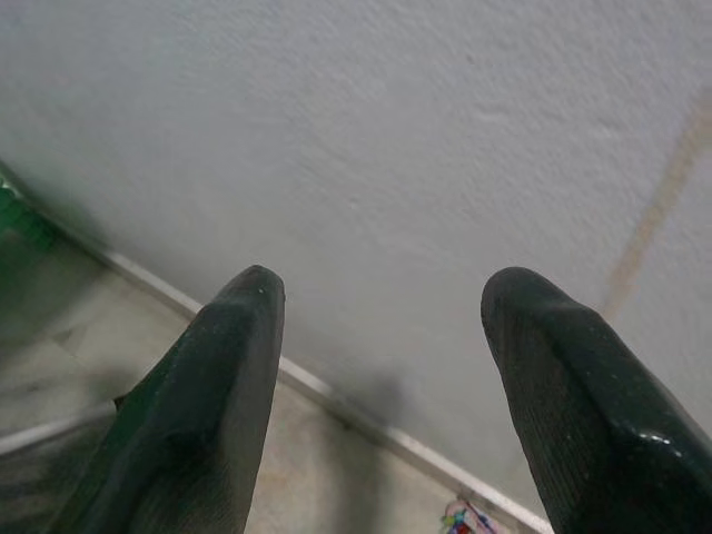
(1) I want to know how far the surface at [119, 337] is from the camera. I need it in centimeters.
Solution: about 88.7 cm
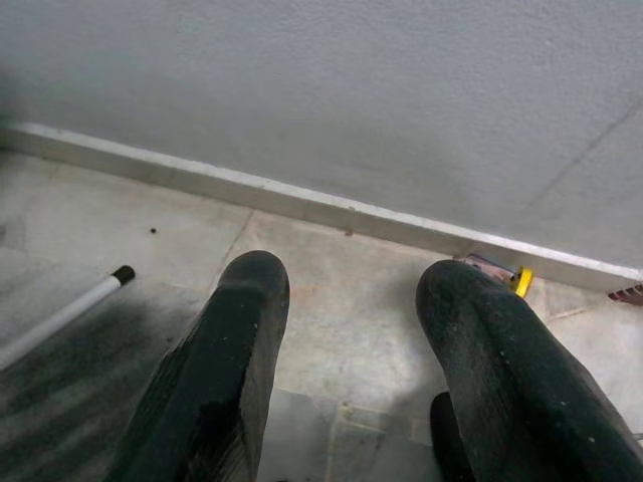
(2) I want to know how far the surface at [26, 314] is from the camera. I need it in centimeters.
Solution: about 66.2 cm
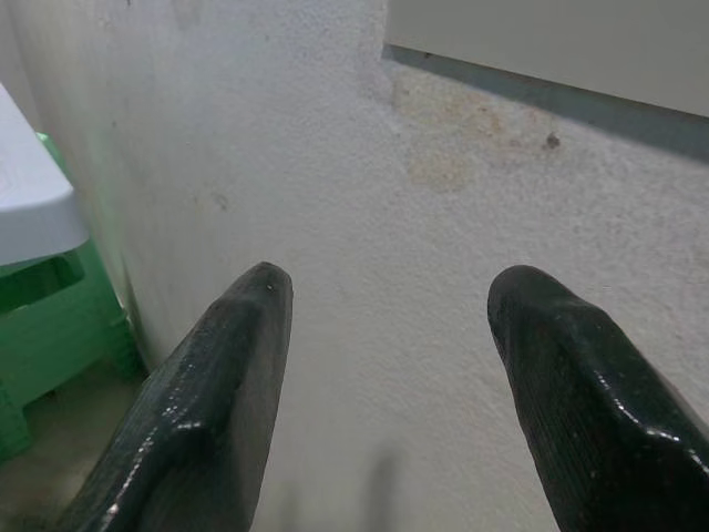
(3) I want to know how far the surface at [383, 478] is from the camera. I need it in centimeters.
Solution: about 31.7 cm
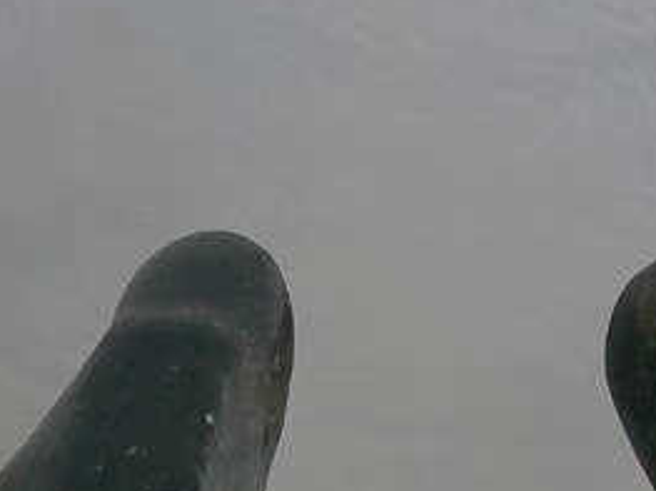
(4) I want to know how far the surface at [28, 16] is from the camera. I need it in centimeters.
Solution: about 37.6 cm
